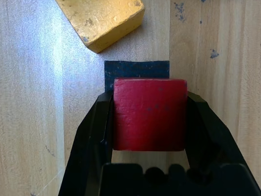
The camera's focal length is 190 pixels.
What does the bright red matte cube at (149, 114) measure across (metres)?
Around 0.041 metres, I'd say.

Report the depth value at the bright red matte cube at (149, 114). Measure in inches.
I'd say 4.3 inches.

